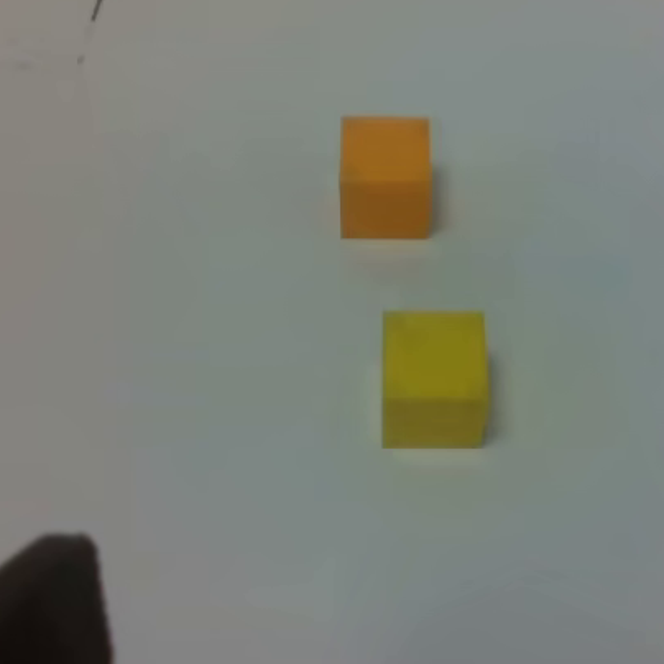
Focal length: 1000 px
Query: In the direction the fingers point, how far is the orange block located at [388, 170] ahead of the jaws? In millimetres, please.
Result: about 340 mm
Query: What's the depth to the yellow cube located at [436, 357]? In millimetres, please.
Result: about 387 mm
Query: Determine the left-right offset of the orange block located at [388, 170] from the fingertips. In millimetres, please.
Result: left: 7 mm
